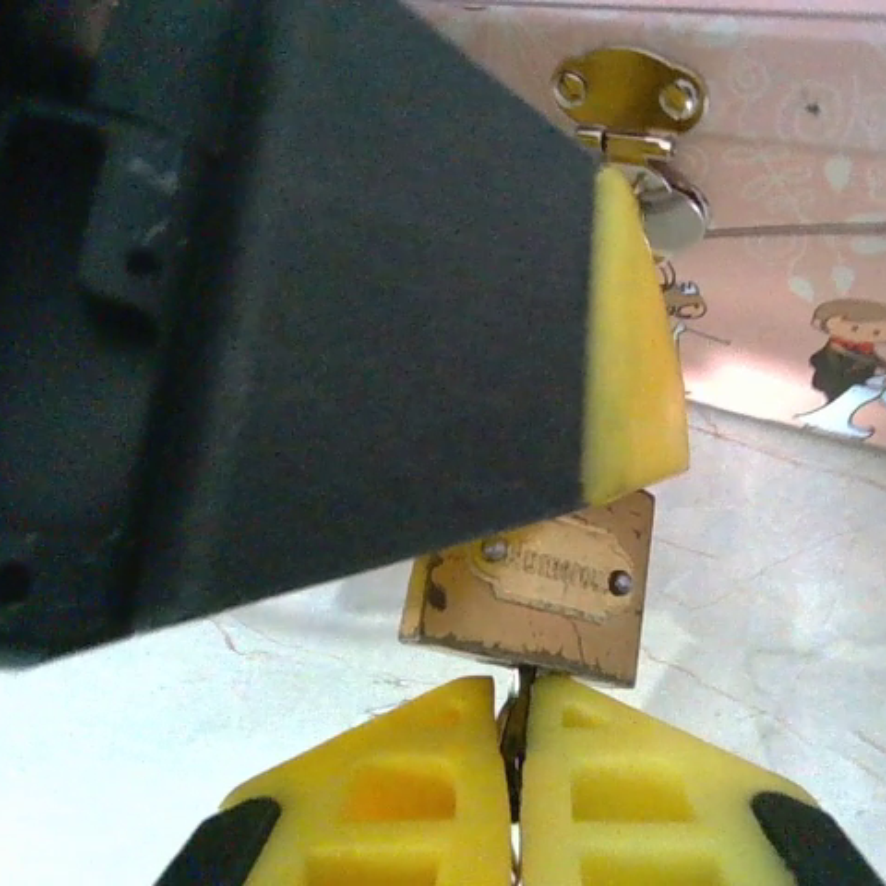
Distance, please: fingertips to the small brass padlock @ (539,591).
0.019 metres

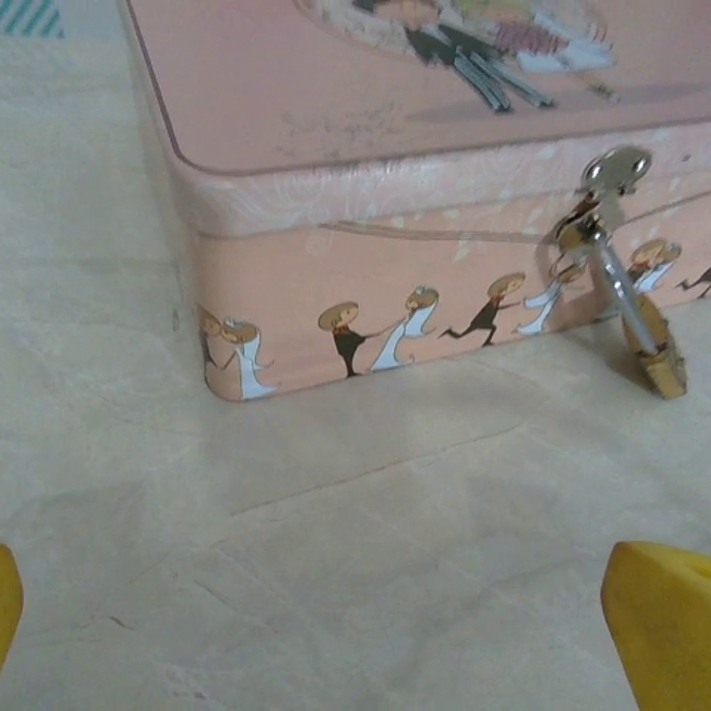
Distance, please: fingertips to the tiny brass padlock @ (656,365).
0.156 metres

